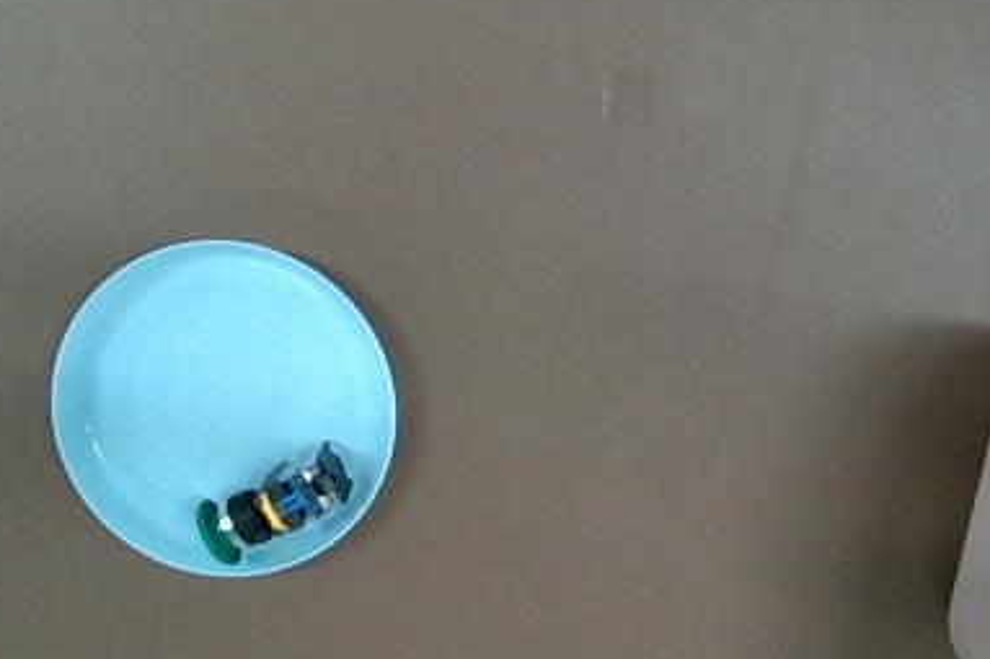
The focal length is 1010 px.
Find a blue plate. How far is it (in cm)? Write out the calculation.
Location: (215, 360)
Opposite edges: (52, 408), (394, 408)
Apparent size = 394 − 52 = 342 px
Physical size ≈ 18.6 cm
Depth = focal length × physical size ÷ apparent size = 1010 × 18.6 ÷ 342 = 54.9 cm
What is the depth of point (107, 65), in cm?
52.7
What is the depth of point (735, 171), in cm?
53.5
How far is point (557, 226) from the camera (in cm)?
54.0
